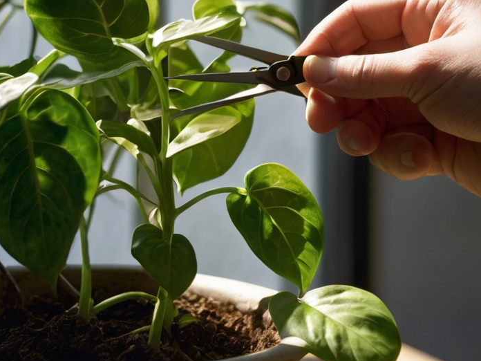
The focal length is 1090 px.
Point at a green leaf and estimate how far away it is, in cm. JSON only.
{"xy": [14, 162], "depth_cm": 54.0}
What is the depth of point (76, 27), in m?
0.55
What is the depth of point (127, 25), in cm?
56.2
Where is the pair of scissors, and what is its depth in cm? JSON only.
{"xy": [256, 76], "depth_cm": 62.8}
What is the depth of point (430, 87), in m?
0.63
